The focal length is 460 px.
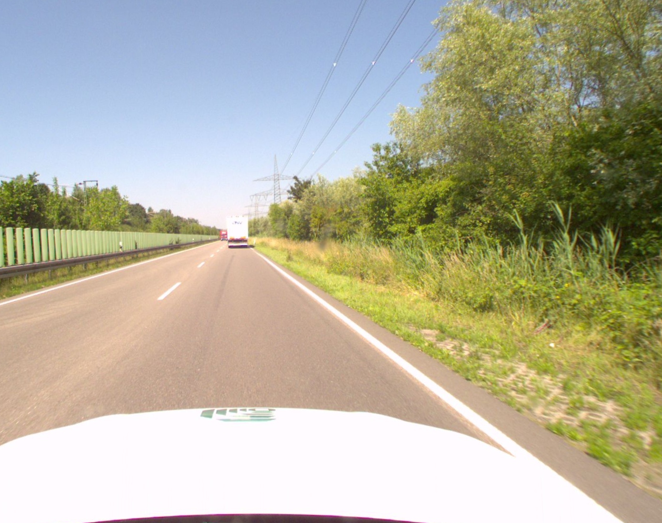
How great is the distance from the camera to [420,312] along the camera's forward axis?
9017 mm

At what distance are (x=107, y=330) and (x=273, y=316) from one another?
2976 millimetres

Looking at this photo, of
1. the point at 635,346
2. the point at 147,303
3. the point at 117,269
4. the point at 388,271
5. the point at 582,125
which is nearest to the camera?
the point at 635,346

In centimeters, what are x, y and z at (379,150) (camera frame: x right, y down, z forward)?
(214, -542, 2343)

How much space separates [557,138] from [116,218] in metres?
30.3

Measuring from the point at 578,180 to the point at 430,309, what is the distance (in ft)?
14.3

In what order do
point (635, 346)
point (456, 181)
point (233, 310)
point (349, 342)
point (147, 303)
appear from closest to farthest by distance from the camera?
point (635, 346), point (349, 342), point (233, 310), point (147, 303), point (456, 181)

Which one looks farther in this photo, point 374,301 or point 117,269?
point 117,269

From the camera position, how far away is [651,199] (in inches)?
396

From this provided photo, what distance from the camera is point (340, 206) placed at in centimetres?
4336

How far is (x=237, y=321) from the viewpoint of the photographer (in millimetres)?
8079

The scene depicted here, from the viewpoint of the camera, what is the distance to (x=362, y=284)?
14.4 meters

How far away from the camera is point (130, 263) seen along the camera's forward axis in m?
25.6

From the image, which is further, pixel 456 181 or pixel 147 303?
pixel 456 181

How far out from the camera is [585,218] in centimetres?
1101

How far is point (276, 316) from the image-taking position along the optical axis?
864 centimetres

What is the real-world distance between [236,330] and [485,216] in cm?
929

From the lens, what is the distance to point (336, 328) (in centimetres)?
768

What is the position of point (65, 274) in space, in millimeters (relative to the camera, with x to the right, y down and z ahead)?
(-10362, 571, 16385)

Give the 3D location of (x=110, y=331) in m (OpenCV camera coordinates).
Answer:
(-3.54, 1.14, 6.91)

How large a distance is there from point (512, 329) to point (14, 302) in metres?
10.7

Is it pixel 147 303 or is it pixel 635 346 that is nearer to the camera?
pixel 635 346

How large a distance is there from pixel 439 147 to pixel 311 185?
85.1ft
